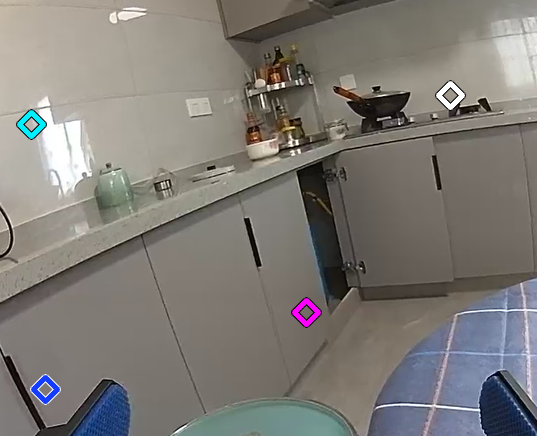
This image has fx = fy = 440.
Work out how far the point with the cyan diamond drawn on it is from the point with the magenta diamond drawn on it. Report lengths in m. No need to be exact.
I'd say 1.1 m.

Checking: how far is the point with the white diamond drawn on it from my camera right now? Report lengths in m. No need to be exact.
Its depth is about 2.1 m.

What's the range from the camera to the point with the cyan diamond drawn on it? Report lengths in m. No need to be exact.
1.3 m, roughly.

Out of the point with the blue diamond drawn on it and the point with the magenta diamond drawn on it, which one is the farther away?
The point with the magenta diamond drawn on it is more distant.

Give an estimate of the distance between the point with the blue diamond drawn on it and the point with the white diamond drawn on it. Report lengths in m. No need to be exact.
Looks like 2.2 m.

